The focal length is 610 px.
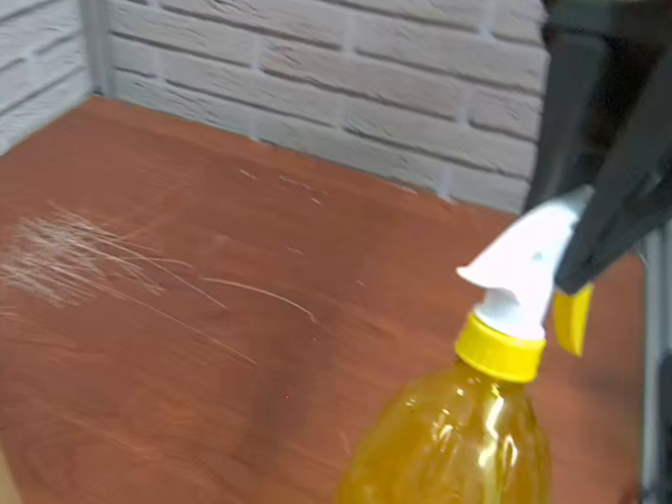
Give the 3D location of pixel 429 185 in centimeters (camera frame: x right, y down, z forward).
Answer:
(10.9, -7.3, 78.3)

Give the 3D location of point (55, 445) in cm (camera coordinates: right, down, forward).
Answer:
(-20.2, 13.0, 40.7)

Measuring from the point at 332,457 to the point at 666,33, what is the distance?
1.028 ft

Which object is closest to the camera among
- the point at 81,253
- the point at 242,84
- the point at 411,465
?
the point at 411,465

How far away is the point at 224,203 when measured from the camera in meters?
0.664

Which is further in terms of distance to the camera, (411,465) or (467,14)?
(467,14)

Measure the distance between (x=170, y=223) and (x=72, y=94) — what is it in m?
0.319

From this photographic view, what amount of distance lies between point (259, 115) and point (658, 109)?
25.24 inches

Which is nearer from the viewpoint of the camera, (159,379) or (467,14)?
(159,379)

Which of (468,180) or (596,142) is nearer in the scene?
(596,142)

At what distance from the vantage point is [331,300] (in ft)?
1.859

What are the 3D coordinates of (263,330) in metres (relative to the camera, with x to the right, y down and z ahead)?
(-0.065, 0.066, 0.524)

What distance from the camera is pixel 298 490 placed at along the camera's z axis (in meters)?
0.410

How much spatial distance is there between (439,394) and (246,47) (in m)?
0.628

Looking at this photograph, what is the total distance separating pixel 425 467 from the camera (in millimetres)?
237

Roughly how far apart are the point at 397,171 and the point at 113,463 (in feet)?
1.658

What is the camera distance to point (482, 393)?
0.234m

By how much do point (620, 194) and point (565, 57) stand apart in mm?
57

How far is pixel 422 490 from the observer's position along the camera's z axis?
23.7 cm

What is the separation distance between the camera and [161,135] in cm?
75.7

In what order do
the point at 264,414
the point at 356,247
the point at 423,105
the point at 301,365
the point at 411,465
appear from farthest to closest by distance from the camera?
1. the point at 423,105
2. the point at 356,247
3. the point at 301,365
4. the point at 264,414
5. the point at 411,465

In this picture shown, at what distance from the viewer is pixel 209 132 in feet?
2.545

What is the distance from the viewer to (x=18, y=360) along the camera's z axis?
1.499 feet
